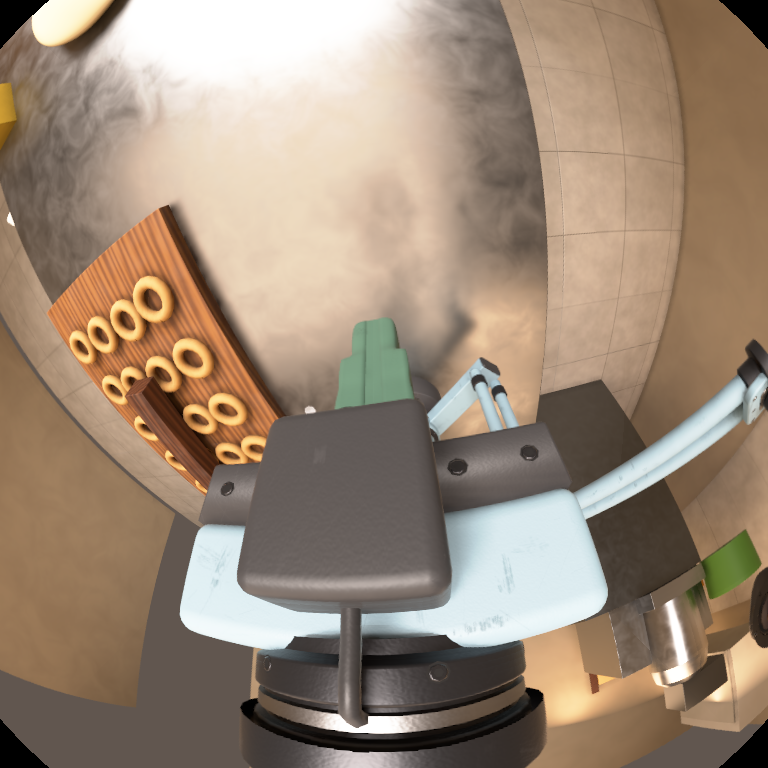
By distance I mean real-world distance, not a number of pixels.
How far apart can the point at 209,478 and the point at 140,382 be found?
281mm

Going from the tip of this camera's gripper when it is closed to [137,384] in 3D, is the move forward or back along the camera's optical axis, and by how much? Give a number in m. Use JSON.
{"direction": "forward", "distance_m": 0.313}

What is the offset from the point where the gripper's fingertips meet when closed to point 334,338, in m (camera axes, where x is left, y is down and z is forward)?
(0.081, -0.056, 0.355)

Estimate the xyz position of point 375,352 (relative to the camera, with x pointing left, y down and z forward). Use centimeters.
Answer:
(0.3, -1.3, 12.6)

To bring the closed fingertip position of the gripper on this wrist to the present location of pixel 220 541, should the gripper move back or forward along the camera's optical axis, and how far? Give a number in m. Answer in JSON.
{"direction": "back", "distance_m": 0.096}

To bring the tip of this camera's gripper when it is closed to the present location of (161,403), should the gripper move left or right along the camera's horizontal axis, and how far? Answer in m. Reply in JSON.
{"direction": "left", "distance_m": 0.437}

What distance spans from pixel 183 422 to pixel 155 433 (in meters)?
0.070

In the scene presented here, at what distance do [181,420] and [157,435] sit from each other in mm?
66

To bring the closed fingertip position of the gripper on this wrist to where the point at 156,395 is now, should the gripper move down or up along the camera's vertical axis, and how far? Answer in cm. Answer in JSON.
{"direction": "down", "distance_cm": 4.4}

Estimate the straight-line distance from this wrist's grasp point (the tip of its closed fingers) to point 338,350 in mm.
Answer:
381

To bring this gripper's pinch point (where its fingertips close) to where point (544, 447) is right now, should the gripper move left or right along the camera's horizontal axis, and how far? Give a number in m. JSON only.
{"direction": "right", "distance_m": 0.042}

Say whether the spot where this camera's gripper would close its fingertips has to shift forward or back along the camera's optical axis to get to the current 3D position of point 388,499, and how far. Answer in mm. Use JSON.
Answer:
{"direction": "back", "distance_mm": 115}

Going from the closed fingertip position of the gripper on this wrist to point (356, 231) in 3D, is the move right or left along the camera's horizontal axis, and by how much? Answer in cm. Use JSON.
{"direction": "left", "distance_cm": 3.6}

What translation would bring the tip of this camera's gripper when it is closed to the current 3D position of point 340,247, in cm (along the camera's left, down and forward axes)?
(6.0, -17.5, 25.3)

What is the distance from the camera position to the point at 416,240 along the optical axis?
406 millimetres

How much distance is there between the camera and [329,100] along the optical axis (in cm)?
26.8

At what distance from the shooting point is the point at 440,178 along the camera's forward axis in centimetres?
34.5

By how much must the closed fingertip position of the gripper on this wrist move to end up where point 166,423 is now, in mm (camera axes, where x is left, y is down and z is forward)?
(431, 100, 347)

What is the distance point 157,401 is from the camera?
486 millimetres

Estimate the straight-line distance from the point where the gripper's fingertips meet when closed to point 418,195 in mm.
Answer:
316
